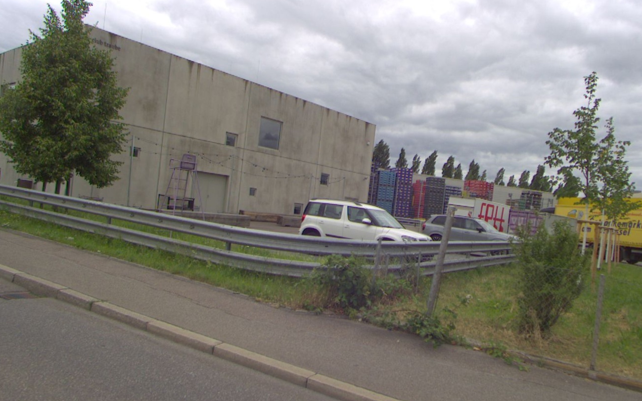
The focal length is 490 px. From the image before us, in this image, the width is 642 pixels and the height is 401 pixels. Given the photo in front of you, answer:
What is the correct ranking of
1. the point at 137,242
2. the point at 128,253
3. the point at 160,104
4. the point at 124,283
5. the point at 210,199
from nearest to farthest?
1. the point at 124,283
2. the point at 128,253
3. the point at 137,242
4. the point at 160,104
5. the point at 210,199

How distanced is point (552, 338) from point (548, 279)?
2.64 feet

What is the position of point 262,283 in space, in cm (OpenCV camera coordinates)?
(-99, 136, 835)

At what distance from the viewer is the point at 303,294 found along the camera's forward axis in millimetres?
6985

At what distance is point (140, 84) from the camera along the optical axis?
76.9 feet

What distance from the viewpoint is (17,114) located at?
15330 millimetres

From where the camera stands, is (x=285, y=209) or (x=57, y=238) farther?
(x=285, y=209)

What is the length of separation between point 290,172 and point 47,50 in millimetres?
16375

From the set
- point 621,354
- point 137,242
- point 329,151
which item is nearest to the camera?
point 621,354

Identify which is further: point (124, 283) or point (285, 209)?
point (285, 209)

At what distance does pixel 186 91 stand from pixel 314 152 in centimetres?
949

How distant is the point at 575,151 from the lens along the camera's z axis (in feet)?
37.7

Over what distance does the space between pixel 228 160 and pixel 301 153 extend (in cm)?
555

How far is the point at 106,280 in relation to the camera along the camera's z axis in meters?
7.65

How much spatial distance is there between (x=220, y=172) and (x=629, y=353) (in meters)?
22.9

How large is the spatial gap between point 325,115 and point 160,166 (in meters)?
12.0

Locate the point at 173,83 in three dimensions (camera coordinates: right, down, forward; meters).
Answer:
(-7.12, -5.45, 24.59)

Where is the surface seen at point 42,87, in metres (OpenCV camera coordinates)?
(-8.21, -3.21, 15.26)

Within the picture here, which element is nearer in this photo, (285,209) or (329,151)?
(285,209)

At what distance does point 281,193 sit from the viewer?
30.1 meters

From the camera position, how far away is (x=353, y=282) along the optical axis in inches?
270

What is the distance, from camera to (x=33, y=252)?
934cm

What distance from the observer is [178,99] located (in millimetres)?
24861
